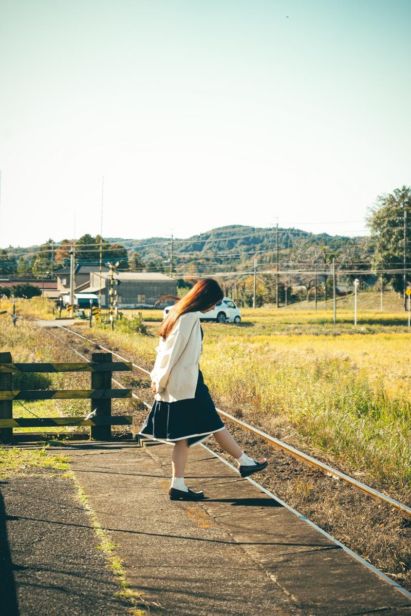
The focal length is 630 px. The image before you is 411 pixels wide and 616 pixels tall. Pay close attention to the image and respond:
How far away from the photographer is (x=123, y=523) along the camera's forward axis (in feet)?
15.6

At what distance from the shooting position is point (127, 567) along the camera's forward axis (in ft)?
12.9

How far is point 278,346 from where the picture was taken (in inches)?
911

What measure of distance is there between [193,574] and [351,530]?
5.26 feet

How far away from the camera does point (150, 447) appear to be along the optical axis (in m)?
7.68

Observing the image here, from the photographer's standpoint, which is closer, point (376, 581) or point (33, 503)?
point (376, 581)

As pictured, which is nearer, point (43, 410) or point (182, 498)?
point (182, 498)

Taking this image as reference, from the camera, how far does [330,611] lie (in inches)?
135

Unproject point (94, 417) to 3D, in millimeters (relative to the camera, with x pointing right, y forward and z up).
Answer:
(-1355, 7691, -1336)

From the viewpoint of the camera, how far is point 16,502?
519 centimetres

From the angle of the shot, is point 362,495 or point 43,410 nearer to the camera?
point 362,495

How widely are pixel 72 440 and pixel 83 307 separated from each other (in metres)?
69.6

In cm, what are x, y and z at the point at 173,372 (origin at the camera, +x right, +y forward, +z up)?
(-27, 525, -54)

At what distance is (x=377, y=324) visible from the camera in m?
44.4

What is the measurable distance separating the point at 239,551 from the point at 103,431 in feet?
12.7

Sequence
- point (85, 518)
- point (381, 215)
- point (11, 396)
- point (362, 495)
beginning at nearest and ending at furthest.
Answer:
point (85, 518), point (362, 495), point (11, 396), point (381, 215)

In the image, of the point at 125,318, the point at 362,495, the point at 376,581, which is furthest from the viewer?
the point at 125,318

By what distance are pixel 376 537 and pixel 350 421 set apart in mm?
4004

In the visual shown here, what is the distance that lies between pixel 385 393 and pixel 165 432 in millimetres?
7206

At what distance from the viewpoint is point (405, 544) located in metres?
4.66

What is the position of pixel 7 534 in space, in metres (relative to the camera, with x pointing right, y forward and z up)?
(-1.39, 4.44, -1.60)

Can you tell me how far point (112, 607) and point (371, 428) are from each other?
5.73m

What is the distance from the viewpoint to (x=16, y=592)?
3.52 meters
